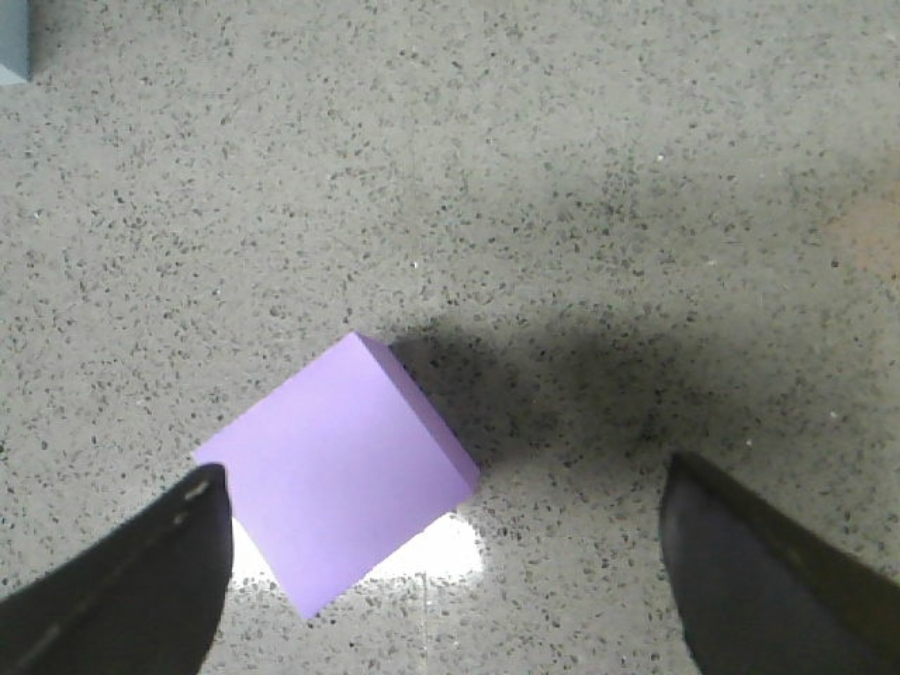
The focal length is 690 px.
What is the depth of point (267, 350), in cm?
26.8
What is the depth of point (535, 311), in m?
0.262
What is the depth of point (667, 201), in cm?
26.2
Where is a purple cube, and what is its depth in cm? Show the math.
Position in the image: (342, 463)
Edges: (276, 390), (396, 548)
Apparent size = √((396 − 276)² + (548 − 390)²) = 198 px
Actual size ≈ 5.7 cm
Depth = focal length × actual size / apparent size = 690 × 5.7 / 198 = 19.9 cm
